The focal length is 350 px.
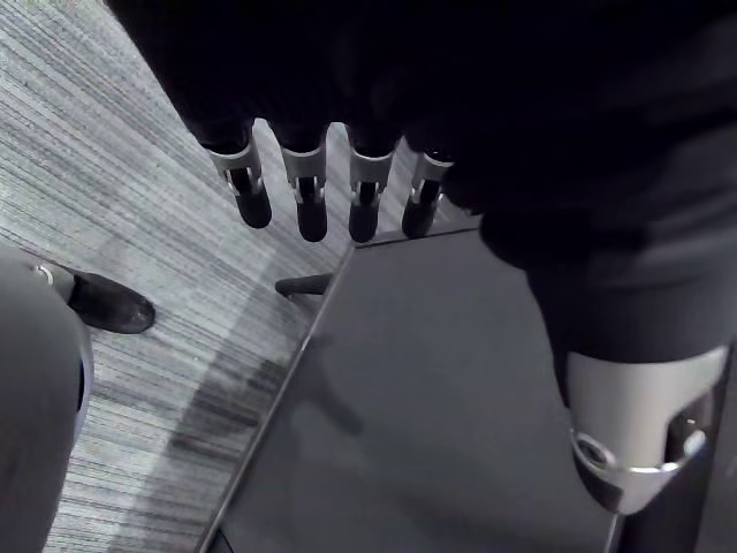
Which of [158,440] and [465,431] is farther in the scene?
[158,440]

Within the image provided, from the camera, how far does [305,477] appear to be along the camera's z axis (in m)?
0.33

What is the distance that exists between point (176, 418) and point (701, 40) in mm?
669

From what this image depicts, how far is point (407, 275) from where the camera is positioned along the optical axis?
1.189 feet

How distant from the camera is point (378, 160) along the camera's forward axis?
125 mm

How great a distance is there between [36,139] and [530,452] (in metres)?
0.66

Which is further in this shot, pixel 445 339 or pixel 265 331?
pixel 265 331

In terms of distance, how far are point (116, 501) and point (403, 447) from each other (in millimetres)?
514

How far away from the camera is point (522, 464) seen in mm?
198

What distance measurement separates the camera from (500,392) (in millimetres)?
229

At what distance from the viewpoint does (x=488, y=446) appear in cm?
21.7

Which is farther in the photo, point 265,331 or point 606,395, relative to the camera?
point 265,331

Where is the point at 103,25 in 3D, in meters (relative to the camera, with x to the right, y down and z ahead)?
(-0.389, -0.369, 0.480)

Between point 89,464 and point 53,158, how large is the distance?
42.8 centimetres

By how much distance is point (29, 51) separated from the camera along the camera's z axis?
436 mm

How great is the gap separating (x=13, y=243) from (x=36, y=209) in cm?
5.2

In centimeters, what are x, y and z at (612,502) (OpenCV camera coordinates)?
(5.0, 4.6, 7.3)

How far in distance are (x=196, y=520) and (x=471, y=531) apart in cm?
57.1

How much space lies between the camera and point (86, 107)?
0.48m

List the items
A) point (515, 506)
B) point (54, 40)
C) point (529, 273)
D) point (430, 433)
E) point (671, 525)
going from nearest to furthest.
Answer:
point (529, 273), point (671, 525), point (515, 506), point (430, 433), point (54, 40)

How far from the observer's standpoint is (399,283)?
366mm

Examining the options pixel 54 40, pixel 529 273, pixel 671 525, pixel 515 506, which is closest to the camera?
pixel 529 273

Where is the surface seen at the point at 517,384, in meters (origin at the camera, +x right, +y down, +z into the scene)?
(0.091, 0.063, 0.223)
